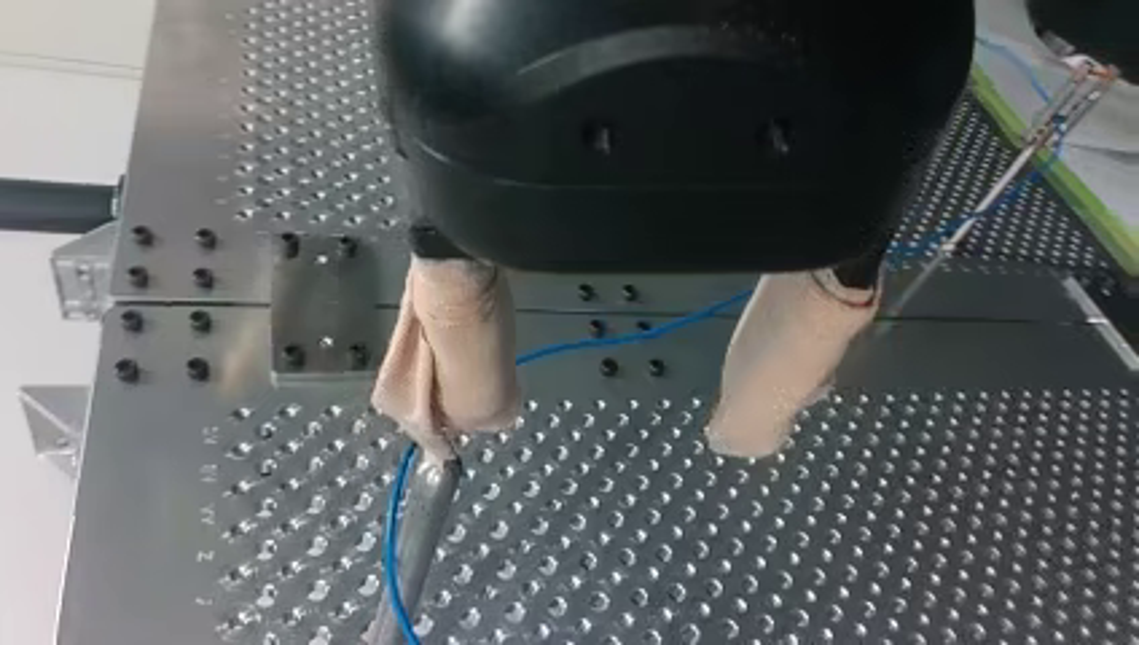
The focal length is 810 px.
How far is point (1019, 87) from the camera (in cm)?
95.4
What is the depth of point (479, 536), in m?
0.374
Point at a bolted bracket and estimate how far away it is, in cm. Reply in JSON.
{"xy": [321, 315], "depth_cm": 42.5}
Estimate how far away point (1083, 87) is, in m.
0.573
